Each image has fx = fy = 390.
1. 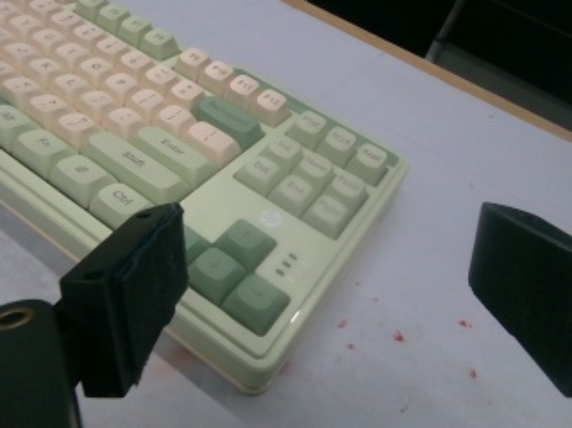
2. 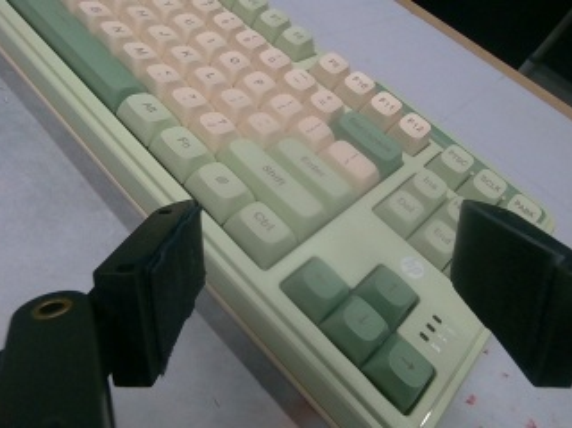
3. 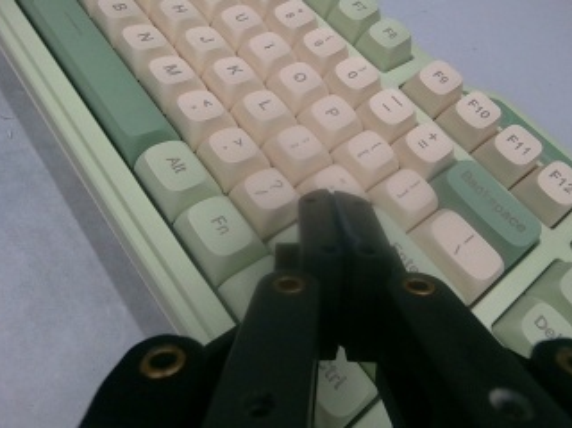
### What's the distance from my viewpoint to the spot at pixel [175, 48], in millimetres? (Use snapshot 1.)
245

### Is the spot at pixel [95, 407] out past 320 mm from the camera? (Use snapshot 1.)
nope

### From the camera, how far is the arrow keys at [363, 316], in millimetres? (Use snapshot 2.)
128

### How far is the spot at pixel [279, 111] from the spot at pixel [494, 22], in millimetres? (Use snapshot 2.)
1634

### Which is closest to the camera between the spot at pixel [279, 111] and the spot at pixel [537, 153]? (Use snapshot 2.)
spot at pixel [279, 111]

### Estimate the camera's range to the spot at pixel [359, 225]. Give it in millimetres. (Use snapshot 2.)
159

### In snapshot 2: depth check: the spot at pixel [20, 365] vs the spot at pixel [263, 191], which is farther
spot at pixel [263, 191]

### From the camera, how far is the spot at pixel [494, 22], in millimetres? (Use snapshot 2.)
1438

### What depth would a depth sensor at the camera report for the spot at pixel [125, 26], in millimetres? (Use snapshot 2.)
192

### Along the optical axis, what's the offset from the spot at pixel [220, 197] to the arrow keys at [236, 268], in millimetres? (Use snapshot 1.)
-29

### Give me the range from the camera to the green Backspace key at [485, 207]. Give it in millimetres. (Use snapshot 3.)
121

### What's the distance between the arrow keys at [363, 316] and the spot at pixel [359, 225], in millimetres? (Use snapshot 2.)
43

